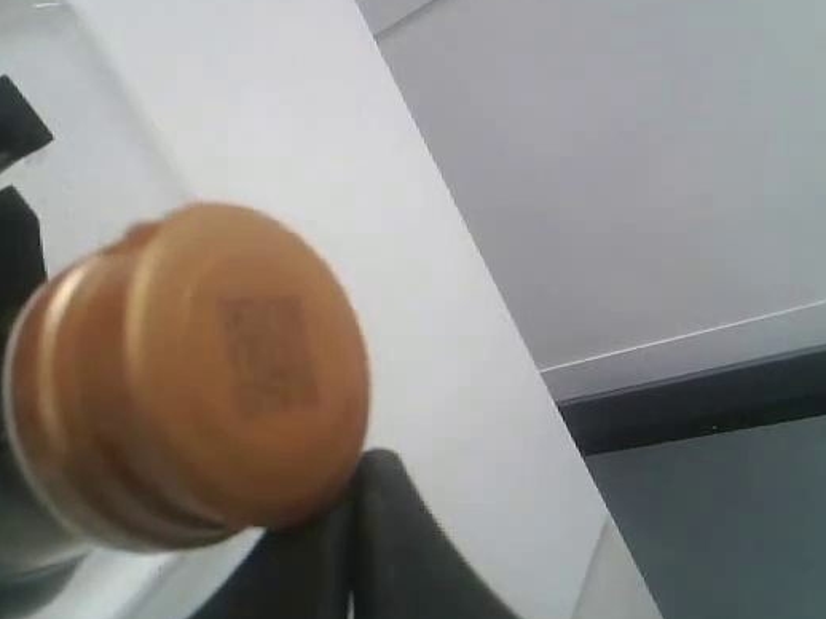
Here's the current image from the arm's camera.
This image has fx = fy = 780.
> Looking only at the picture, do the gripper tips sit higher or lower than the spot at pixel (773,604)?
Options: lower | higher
higher
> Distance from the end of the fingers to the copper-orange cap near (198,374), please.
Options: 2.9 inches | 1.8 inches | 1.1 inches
1.8 inches
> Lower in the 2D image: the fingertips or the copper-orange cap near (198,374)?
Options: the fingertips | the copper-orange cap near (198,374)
the fingertips
